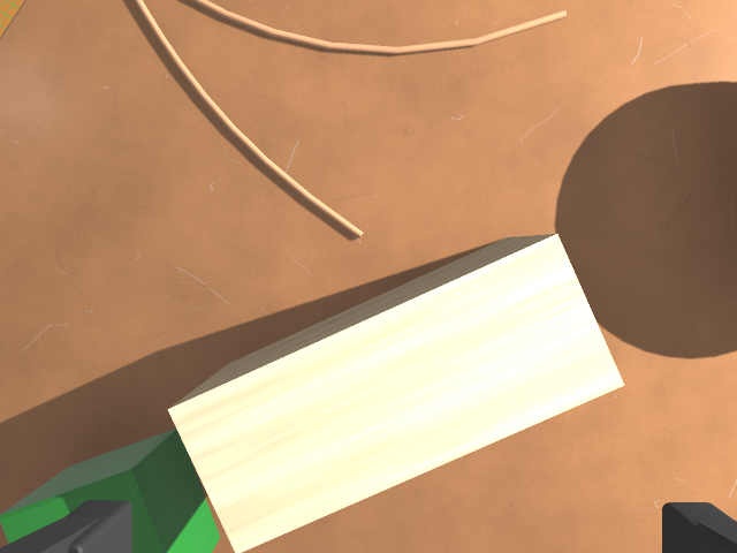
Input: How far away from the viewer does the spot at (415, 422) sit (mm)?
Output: 198 mm
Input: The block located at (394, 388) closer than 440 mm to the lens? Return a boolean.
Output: true
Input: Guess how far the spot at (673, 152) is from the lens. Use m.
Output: 0.27 m
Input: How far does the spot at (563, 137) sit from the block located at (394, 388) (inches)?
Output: 6 in
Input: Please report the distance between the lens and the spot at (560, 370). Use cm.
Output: 20 cm
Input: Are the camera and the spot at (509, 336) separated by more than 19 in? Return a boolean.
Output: false
